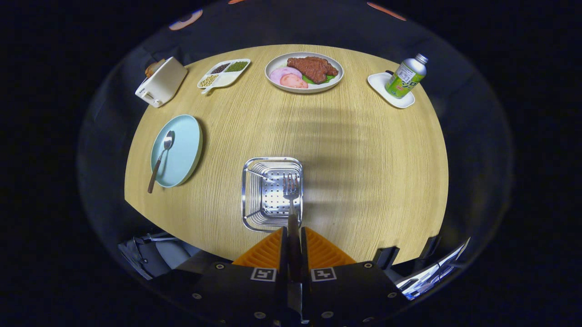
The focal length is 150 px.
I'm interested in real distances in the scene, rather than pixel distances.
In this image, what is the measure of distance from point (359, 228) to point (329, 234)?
5.9 centimetres

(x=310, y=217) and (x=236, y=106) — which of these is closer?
(x=310, y=217)

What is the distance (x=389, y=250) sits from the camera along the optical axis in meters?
0.22

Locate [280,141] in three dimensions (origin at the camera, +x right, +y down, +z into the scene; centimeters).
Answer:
(-2.9, -6.3, 28.4)

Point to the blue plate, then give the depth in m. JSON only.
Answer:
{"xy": [183, 150], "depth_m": 0.288}

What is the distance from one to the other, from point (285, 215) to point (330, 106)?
0.898ft

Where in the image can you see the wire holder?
(249,191)

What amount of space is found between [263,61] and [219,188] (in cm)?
44.1

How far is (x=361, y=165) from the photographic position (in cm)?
26.5

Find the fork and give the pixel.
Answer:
[291,199]

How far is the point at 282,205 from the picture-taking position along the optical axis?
262mm

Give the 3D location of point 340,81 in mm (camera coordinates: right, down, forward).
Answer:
(116, -254, 303)

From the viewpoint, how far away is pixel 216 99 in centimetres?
31.9

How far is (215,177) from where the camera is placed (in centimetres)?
28.1

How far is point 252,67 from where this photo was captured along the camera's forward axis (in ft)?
1.11

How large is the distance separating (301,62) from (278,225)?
0.44m

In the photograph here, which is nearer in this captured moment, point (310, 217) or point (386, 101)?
point (310, 217)

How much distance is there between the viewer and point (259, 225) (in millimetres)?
258

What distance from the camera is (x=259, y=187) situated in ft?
0.88
